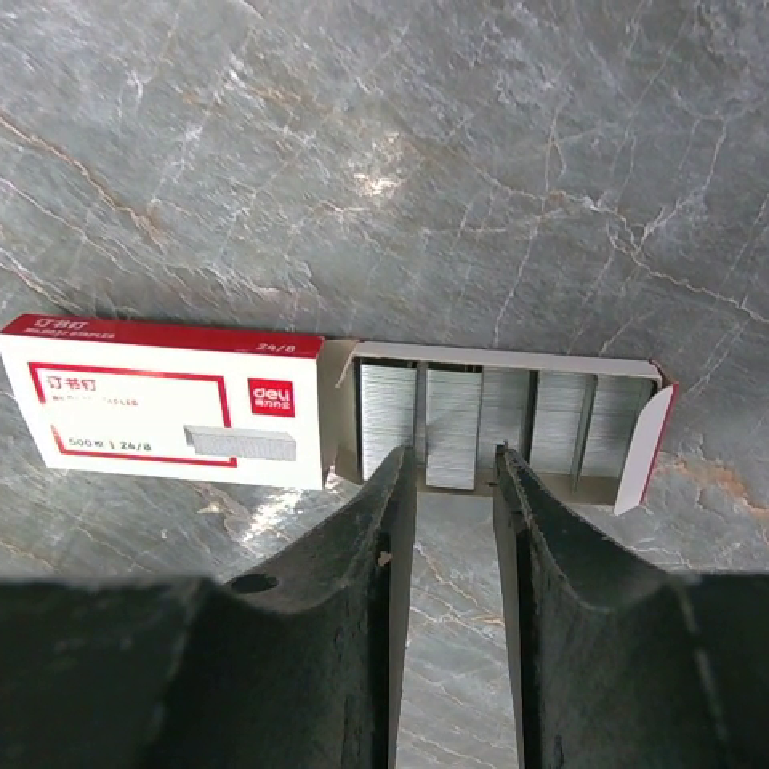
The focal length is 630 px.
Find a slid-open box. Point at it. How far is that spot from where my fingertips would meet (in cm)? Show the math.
Where the fingertips would meet: at (452, 462), depth ≈ 14.9 cm
Slid-open box: at (117, 396), depth ≈ 14.2 cm
Ahead = object depth − fingertip depth = 14.2 − 14.9 = -0.7 cm
Right of the fingertips ≈ -7.6 cm
Down from the fingertips ≈ -1.6 cm
Total distance = √(ahead² + right² + down²) = √((-0.7)² + (-7.6)² + (-1.6)²) = 7.8 cm
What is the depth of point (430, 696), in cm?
23.8
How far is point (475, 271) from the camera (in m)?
0.132
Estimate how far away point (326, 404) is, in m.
0.145
